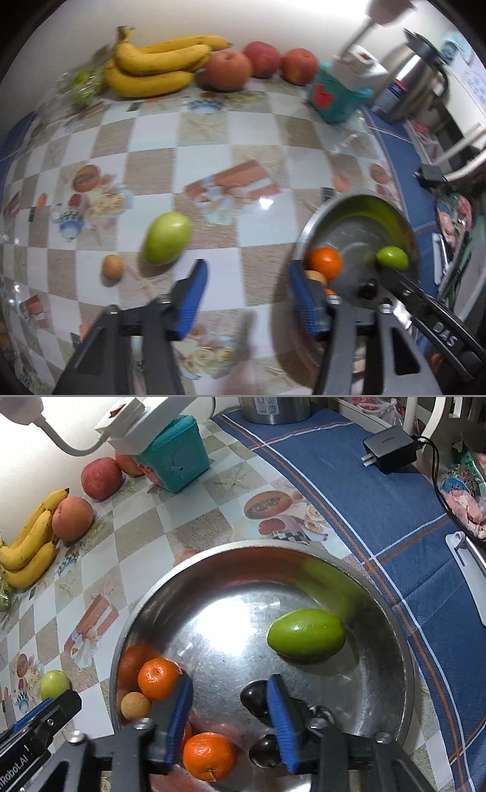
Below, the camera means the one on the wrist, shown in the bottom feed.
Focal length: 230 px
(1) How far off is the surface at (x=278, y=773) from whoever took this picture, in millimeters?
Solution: About 138 mm from the camera.
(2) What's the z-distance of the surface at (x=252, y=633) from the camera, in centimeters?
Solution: Close to 18.7 cm.
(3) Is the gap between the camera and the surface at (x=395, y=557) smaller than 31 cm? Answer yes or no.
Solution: Yes.
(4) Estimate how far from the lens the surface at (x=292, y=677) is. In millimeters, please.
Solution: That's 168 mm.
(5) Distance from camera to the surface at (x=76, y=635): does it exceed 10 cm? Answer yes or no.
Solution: Yes.
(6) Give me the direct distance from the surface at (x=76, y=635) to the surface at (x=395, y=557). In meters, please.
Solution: About 0.367 m apart.
